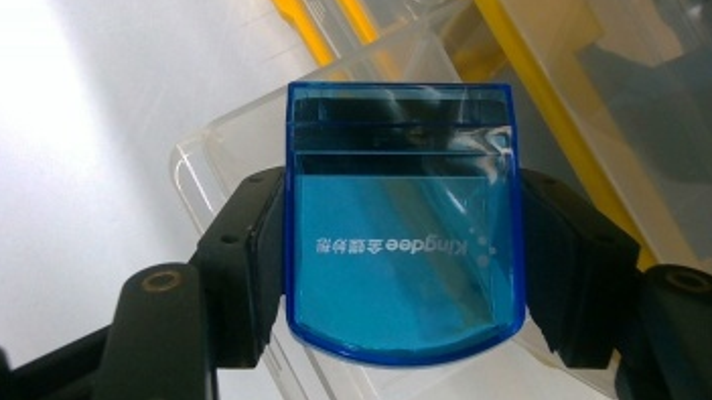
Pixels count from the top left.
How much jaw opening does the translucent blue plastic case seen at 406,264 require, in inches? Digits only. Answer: 1.8
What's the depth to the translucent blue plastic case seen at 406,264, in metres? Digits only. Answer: 0.082
